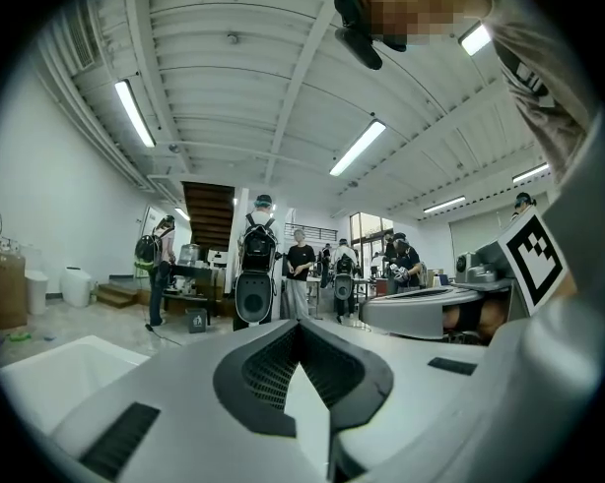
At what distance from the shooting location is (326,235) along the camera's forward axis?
221.59 inches

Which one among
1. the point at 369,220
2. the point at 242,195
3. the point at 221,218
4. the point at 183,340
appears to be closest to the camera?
the point at 183,340

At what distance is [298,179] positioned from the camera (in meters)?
3.171

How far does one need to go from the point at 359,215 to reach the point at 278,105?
5.263 m

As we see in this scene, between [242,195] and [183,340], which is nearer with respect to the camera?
[183,340]

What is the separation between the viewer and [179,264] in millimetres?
2937

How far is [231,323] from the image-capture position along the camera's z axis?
82.10 inches

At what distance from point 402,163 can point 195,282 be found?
14.903ft

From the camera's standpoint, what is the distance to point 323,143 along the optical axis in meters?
2.121

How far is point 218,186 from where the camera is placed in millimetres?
3200

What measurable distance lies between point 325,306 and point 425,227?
477.5cm

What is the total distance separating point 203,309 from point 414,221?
6664 mm

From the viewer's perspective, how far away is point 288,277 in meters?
2.597

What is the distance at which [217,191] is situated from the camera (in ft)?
10.619

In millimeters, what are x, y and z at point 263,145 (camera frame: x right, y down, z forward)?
(-645, -1608, 2179)

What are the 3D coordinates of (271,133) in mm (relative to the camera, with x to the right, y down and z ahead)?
(-470, -1651, 1946)

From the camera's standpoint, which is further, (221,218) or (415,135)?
(221,218)

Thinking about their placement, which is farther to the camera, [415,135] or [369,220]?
[369,220]

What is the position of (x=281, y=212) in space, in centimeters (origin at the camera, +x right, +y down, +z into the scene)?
(-44.8, -60.6, 309.4)

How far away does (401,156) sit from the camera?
200.5 cm

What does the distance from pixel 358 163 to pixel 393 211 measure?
259.8 cm

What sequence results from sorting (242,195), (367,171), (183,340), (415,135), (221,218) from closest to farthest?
(183,340) < (415,135) < (367,171) < (242,195) < (221,218)

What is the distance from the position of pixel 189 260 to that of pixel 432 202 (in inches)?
258.31
